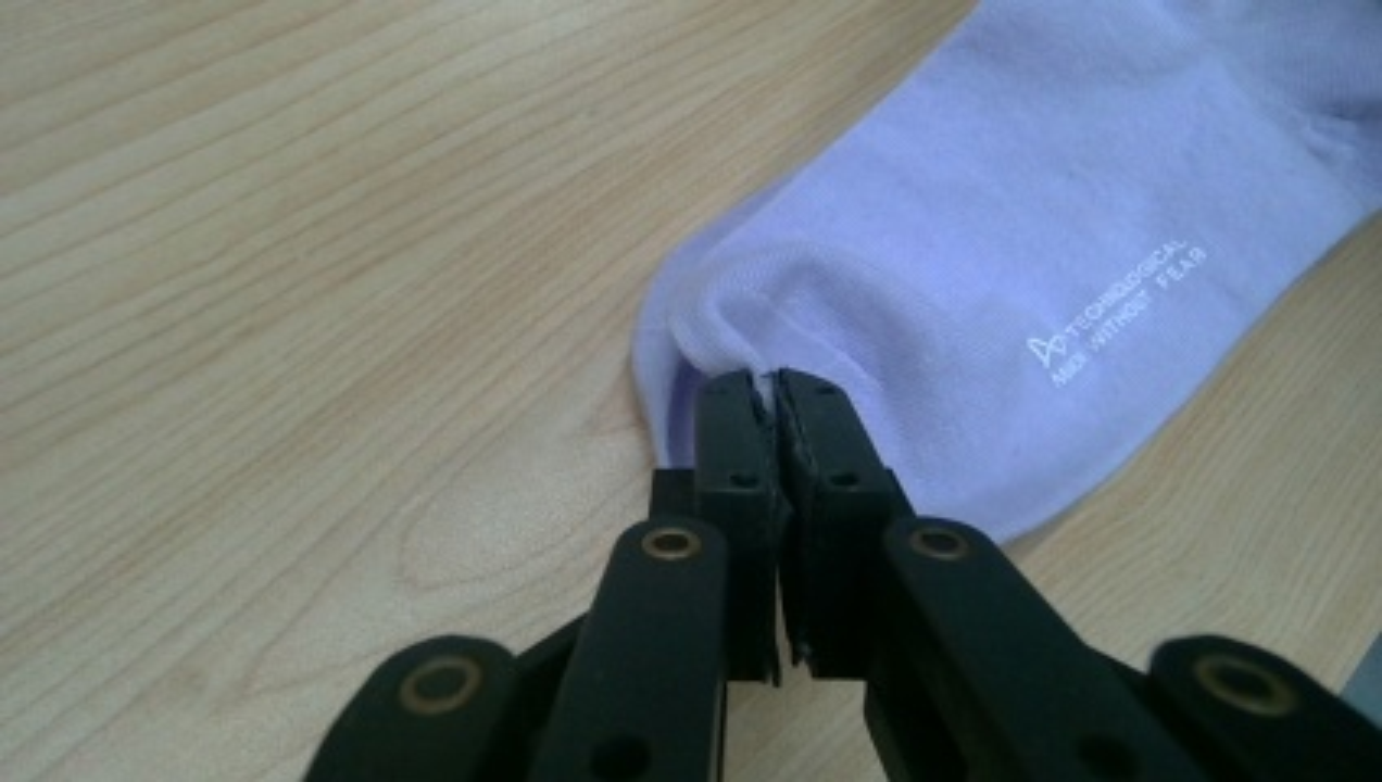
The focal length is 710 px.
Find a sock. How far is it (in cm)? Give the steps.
Position in the image: (1015, 265)
Edges: (901, 86), (1166, 416)
Size in the image = sqrt((1166 - 901)^2 + (416 - 86)^2) = 423 px
Physical size: about 9.0 cm
Depth = focal length * physical size / size in the image = 710 * 9.0 / 423 = 15.1 cm
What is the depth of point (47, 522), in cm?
11.9
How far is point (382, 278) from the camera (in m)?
0.14
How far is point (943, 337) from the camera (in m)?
0.12
